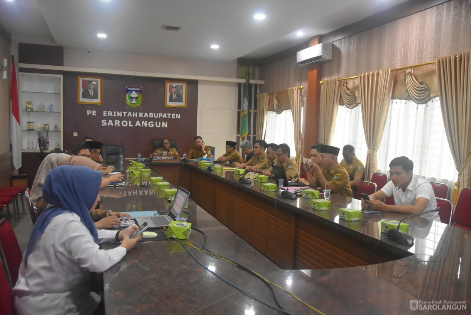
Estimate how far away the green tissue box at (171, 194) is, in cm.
259.6
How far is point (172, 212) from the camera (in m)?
1.981
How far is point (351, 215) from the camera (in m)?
2.057
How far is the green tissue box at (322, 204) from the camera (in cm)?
235.2
